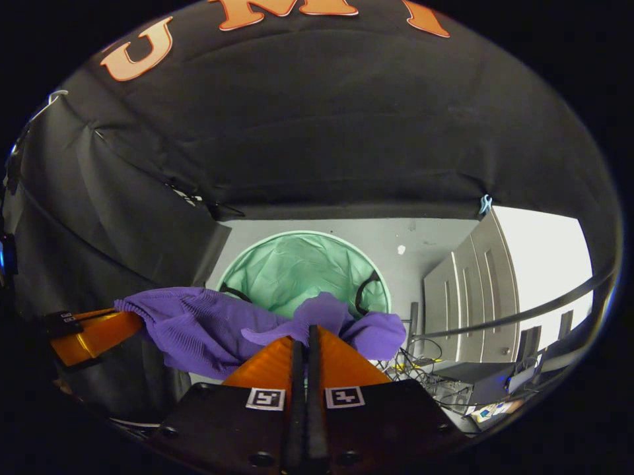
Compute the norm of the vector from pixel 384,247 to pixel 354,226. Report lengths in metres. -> 0.210m
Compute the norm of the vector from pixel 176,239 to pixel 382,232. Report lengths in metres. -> 1.082m
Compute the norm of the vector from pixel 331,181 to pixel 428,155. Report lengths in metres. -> 0.448m
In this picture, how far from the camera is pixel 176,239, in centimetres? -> 87.1cm
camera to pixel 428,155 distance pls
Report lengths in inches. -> 28.4in
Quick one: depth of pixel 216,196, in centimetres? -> 99.3cm
